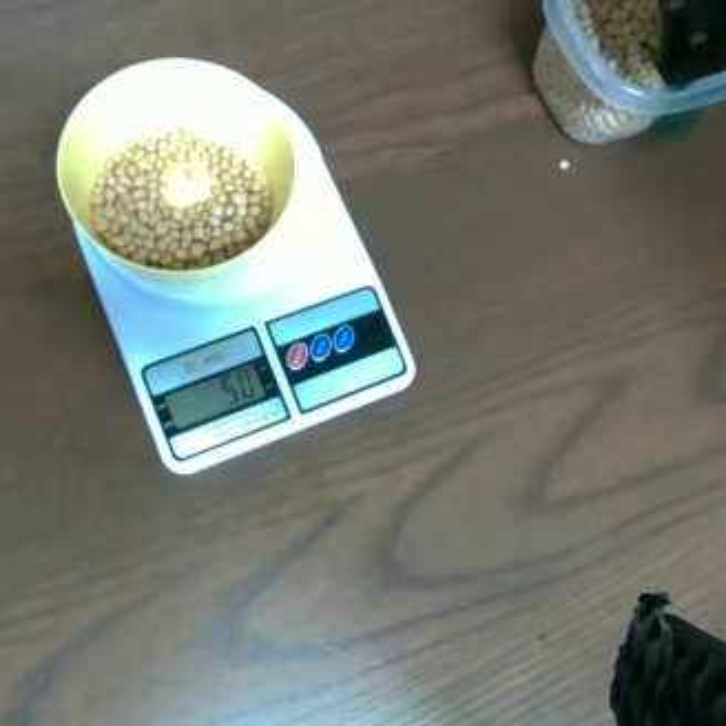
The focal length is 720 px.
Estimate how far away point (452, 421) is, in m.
0.421
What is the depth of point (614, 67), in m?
0.419
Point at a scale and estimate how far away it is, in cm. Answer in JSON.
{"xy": [262, 346], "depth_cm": 40.0}
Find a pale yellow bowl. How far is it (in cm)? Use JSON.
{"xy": [167, 96], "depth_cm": 37.9}
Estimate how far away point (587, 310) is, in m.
0.449
